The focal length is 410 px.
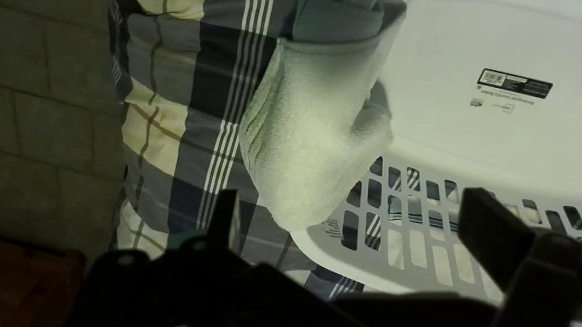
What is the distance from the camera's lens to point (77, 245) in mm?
2019

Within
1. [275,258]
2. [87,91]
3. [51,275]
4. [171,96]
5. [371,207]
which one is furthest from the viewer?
[51,275]

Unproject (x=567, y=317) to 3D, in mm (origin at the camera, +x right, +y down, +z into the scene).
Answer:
(55, 30, 85)

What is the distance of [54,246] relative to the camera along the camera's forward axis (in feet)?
6.726

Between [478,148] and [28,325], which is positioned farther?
[28,325]

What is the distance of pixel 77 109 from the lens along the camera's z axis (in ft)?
5.233

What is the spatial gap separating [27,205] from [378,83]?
193.7cm

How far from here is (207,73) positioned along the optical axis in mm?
619

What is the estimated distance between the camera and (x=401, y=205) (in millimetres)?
595

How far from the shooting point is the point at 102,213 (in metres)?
1.872

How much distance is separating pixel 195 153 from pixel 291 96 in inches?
14.99

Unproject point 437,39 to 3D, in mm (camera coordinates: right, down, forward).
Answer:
(200, -171, 568)

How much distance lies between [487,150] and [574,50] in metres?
0.175

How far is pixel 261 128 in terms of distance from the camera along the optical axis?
43.7cm

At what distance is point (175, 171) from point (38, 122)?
4.092 feet

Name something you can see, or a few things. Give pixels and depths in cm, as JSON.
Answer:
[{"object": "basket", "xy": [559, 138], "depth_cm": 62.8}, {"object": "towel", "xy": [314, 126], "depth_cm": 38.1}]

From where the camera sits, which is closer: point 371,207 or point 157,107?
point 371,207

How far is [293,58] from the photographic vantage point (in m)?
0.367
